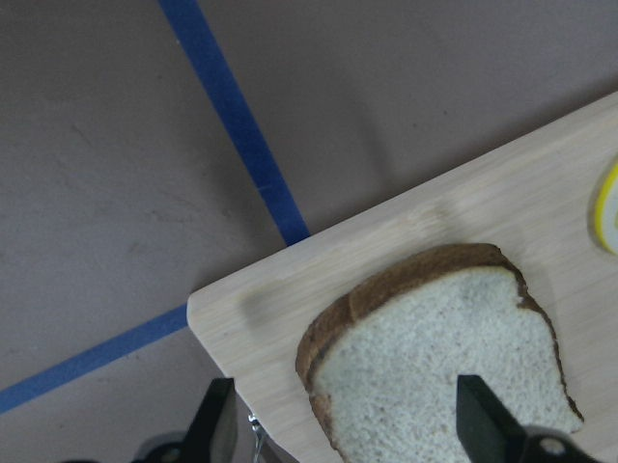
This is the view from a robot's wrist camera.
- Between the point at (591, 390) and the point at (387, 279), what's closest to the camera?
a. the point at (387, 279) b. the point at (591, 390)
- a
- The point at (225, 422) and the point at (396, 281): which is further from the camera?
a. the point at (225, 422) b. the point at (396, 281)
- b
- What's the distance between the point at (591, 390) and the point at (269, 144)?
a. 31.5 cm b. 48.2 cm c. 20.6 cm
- c
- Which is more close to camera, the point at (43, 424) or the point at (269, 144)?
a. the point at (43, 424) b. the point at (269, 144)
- b
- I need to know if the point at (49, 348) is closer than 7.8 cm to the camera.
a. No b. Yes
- a
